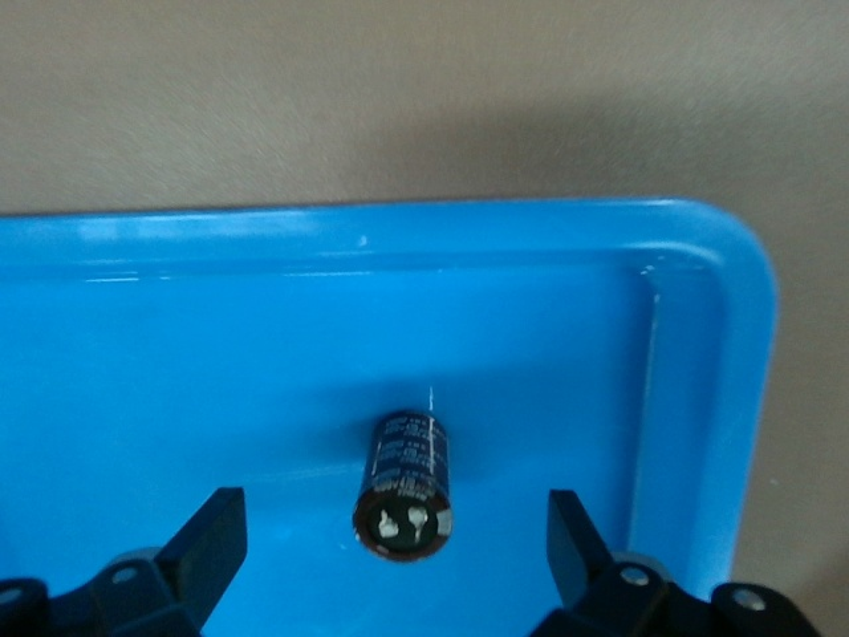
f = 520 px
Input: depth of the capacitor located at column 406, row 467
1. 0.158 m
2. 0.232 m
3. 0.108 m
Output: 1
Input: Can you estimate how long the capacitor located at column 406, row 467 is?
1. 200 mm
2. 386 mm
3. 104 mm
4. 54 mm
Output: 4
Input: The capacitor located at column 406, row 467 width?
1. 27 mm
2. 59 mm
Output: 1
